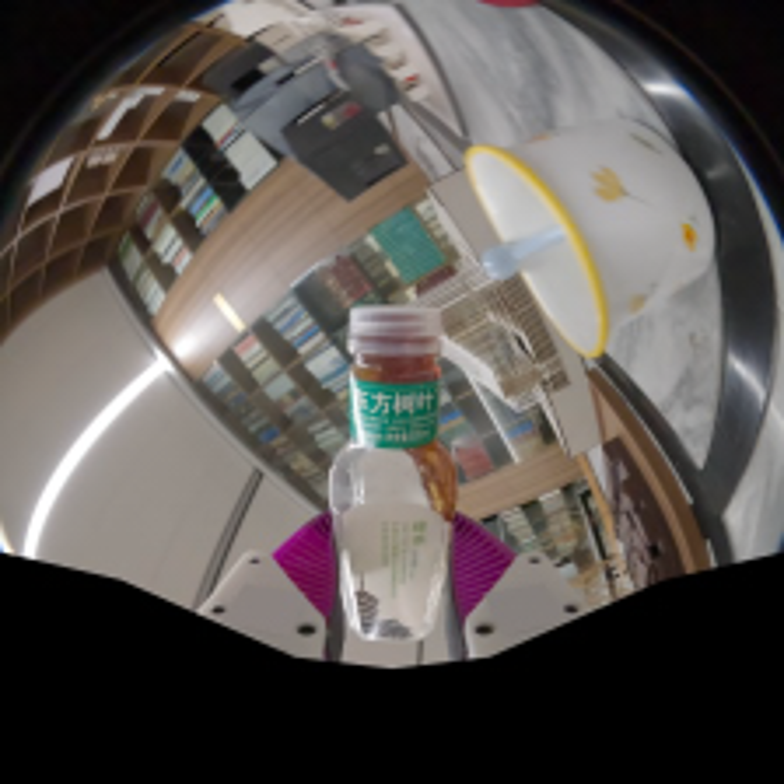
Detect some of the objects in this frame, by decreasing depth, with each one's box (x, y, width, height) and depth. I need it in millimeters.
book: [452, 438, 42, 42], 2648 mm
wooden bookshelf: [214, 298, 136, 206], 2544 mm
book: [284, 396, 34, 28], 2513 mm
book: [266, 374, 28, 28], 2391 mm
book: [252, 357, 28, 28], 2314 mm
book: [234, 336, 32, 28], 2222 mm
book: [298, 329, 28, 28], 2153 mm
book: [290, 322, 32, 24], 2115 mm
book: [273, 304, 35, 32], 2093 mm
book: [172, 245, 20, 28], 1809 mm
book: [196, 192, 24, 32], 1596 mm
book: [182, 172, 24, 38], 1502 mm
book: [224, 130, 52, 59], 1423 mm

